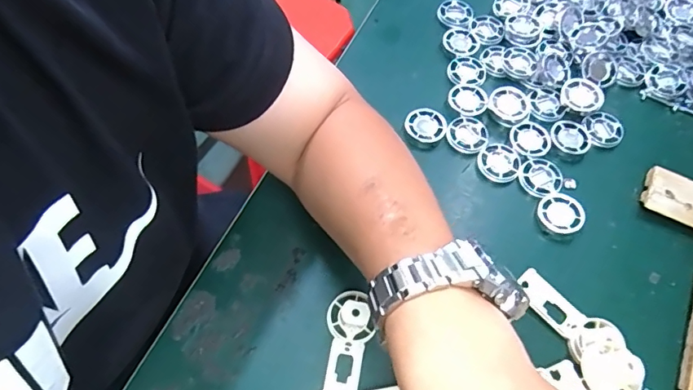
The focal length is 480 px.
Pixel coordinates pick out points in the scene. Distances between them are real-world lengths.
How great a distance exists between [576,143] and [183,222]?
1.198 ft

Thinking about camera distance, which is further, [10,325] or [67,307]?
[67,307]

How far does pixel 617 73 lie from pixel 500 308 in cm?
39.6

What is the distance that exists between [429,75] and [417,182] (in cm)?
23.2

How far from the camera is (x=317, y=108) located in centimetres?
33.8

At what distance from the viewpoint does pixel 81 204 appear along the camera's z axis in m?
0.243

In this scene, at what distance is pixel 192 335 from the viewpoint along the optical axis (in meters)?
0.377

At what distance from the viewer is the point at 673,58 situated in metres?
0.515

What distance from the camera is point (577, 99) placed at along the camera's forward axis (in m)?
0.480

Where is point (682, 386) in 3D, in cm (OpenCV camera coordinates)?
(25.8, 14.7, 37.2)

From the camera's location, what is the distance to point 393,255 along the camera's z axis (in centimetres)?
25.4

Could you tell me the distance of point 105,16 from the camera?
217 millimetres

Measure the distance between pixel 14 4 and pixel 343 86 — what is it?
0.218 metres

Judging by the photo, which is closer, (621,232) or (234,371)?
(234,371)

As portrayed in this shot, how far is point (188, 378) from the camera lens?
363 mm

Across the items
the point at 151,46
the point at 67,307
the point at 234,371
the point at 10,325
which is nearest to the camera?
the point at 10,325

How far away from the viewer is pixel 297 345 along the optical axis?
374 mm

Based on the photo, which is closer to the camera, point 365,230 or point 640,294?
point 365,230

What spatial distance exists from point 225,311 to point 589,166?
36.1cm

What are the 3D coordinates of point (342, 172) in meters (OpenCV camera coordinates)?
(-0.003, -0.015, 0.312)

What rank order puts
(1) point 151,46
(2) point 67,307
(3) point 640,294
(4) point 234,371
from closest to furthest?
(1) point 151,46 < (2) point 67,307 < (4) point 234,371 < (3) point 640,294

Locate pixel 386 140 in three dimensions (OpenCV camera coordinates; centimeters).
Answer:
(2.9, -3.8, 34.0)

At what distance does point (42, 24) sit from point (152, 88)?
0.197 feet
